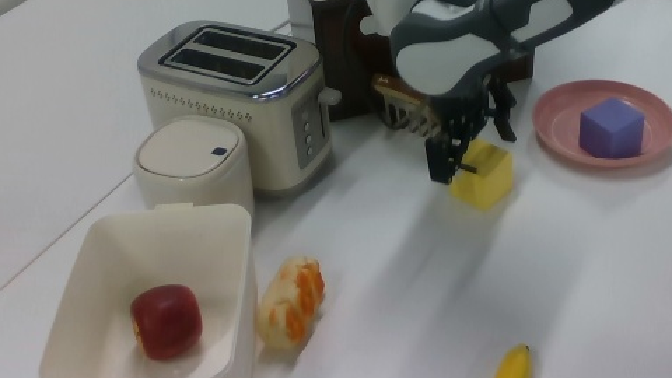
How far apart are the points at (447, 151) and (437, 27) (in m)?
0.263
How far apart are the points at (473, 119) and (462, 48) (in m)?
0.271
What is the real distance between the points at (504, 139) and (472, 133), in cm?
9.8
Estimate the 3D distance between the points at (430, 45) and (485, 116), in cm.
27.0
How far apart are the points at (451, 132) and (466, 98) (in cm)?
5.3
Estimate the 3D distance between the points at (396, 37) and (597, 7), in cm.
21.2
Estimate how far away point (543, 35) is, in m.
0.787
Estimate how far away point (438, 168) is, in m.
1.079
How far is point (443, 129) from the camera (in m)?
1.074
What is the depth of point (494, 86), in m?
1.109
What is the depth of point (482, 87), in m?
1.055
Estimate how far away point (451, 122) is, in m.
1.060
